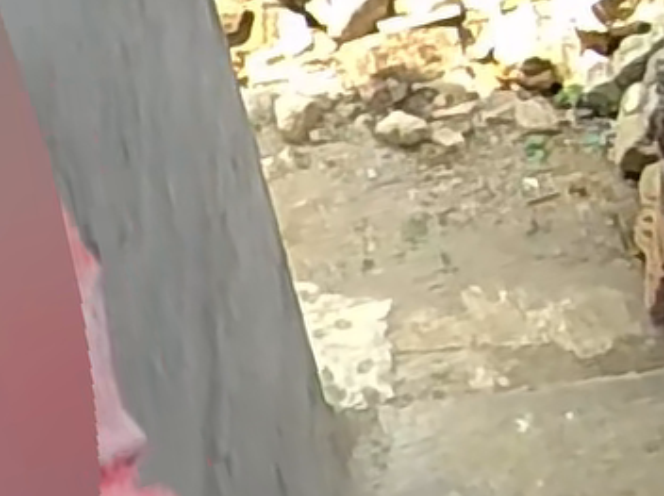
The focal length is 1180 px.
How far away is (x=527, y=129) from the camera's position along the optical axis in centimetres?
231.2

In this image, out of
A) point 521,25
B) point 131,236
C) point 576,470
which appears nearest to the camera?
point 131,236

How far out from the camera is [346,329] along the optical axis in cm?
201.6

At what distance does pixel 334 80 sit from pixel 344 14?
0.513ft

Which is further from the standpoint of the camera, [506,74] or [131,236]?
[506,74]

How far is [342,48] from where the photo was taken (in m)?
2.448

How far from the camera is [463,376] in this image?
1955 mm

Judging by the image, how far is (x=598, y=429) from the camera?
192.2 cm

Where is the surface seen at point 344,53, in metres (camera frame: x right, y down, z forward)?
(0.024, -0.401, 2.431)

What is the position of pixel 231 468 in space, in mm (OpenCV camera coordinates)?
(-84, 187, 1040)

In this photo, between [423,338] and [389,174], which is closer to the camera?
[423,338]

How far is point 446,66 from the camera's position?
240.2cm

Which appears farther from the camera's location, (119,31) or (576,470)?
(576,470)

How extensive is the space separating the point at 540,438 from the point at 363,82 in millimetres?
843

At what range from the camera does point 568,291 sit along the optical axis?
6.827 feet

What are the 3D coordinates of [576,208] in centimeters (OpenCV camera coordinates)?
(45.1, -7.2, 216.0)

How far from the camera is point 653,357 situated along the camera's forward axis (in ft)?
6.522

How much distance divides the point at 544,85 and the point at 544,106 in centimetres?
6.1

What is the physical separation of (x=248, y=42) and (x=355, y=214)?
19.50 inches

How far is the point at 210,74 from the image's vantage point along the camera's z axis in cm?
108.0

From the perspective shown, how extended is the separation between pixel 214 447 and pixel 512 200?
4.256ft

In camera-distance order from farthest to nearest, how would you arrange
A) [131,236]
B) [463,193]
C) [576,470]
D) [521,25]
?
[521,25]
[463,193]
[576,470]
[131,236]

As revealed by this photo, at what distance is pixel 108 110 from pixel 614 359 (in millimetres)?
1435
